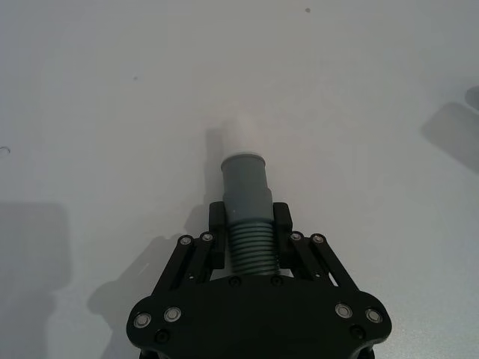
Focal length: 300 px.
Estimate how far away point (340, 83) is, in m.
0.201
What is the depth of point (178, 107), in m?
0.166
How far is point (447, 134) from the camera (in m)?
0.207
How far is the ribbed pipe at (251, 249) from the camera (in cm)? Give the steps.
Real size ≈ 2.2 cm
Opposite edges: (229, 252), (275, 246)
Size in the image = √((275 - 229)² + (252 - 246)²) = 46 px
Distance from the camera = focal length · real size / size in the image = 300 · 2.2 / 46 = 14.3 cm
